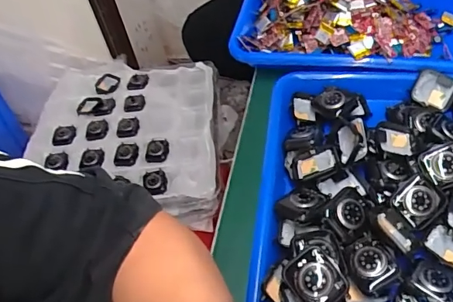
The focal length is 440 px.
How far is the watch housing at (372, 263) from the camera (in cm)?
33.6
